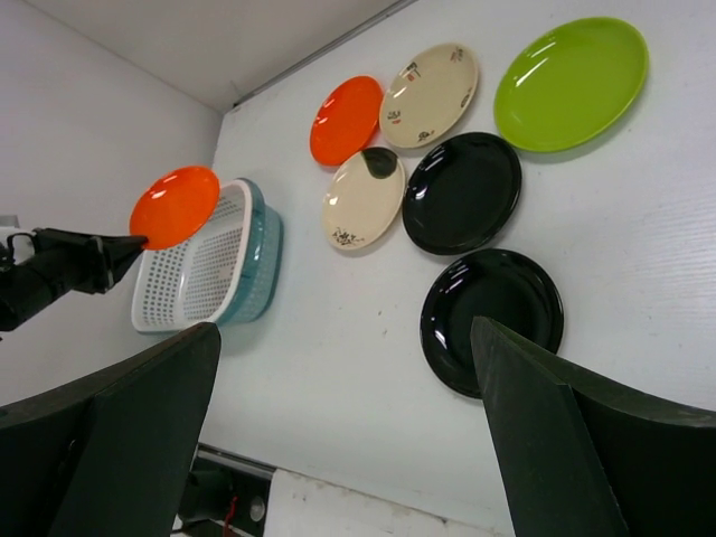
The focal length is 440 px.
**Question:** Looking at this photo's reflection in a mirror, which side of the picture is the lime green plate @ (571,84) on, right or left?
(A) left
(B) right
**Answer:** A

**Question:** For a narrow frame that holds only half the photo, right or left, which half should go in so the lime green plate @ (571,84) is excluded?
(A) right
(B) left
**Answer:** B

